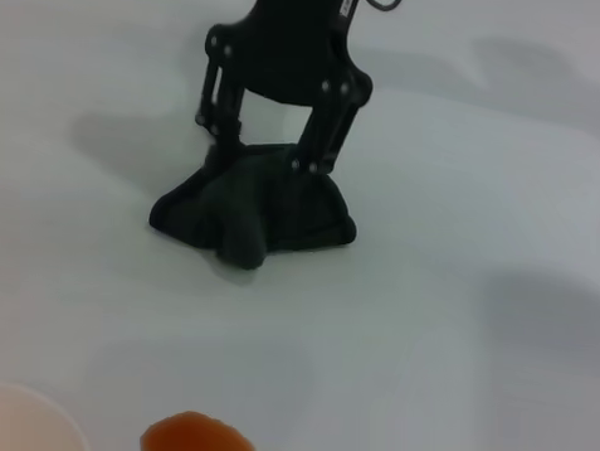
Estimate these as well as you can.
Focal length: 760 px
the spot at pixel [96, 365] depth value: 34.6 centimetres
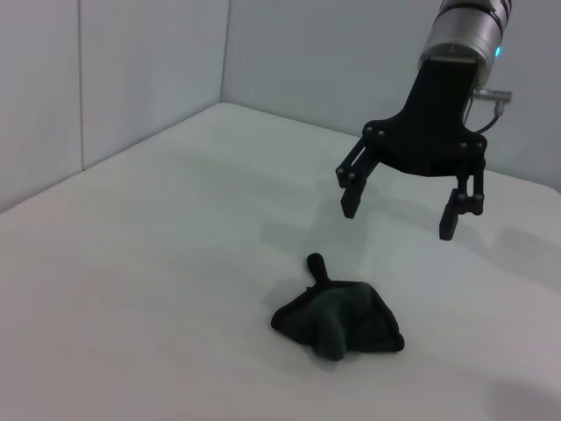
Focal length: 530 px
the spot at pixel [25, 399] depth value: 36.2 centimetres
